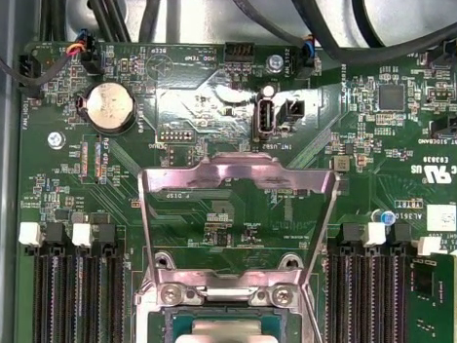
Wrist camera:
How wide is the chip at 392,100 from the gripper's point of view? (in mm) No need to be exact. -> 11 millimetres
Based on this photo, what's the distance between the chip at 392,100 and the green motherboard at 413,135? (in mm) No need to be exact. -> 18 millimetres
